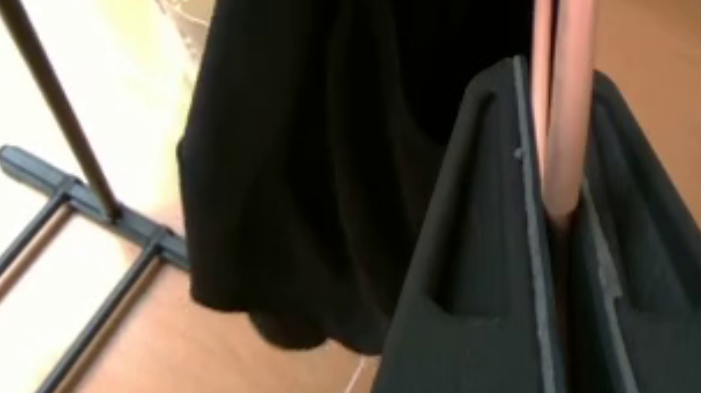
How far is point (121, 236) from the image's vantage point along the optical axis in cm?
122.6

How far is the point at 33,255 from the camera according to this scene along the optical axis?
1.21m

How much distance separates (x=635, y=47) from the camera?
1481 millimetres

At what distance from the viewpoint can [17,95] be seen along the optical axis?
132.3 cm

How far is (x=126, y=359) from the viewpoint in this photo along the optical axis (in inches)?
45.45

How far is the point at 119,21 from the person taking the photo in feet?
4.59

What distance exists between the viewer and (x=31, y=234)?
3.976 ft

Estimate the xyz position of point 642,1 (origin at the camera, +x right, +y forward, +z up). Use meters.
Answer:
(0.633, 1.533, 0.424)

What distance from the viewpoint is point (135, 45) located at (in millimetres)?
1381

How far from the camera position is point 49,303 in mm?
1182
